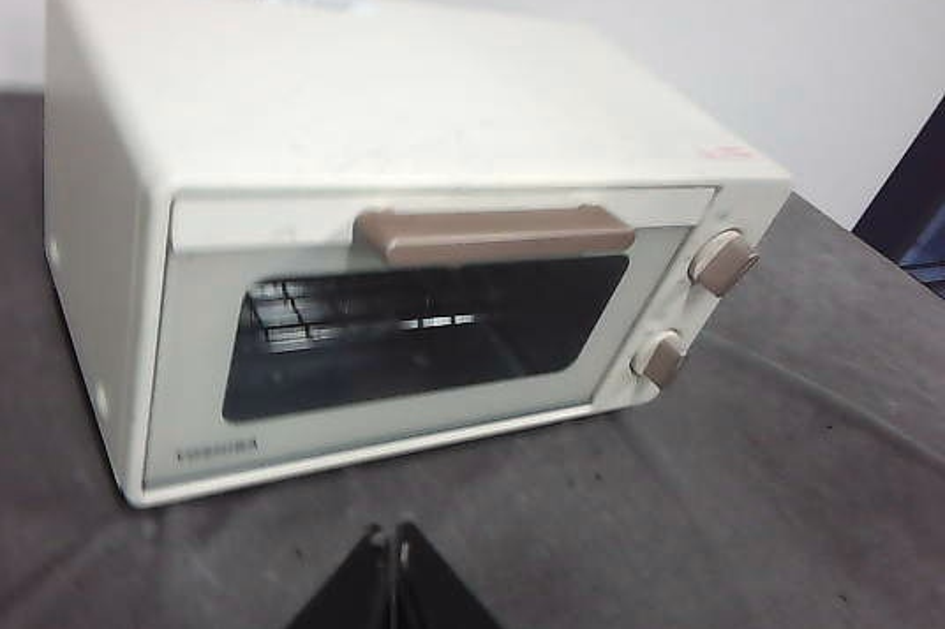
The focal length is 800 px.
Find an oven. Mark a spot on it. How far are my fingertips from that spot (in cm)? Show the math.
Where the fingertips would meet: pixel (400, 549), depth ≈ 12.3 cm
Oven: pixel (401, 125), depth ≈ 35.7 cm
Forward = object depth - fingertip depth = 35.7 - 12.3 = 23.4 cm
Right of the fingertips ≈ 0.2 cm
Down from the fingertips ≈ -13.3 cm
Distance = √(forward² + right² + down²) = √(23.4² + 0.2² + (-13.3)²) = 26.9 cm
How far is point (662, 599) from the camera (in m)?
0.465
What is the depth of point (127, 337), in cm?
32.9
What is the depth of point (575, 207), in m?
0.378
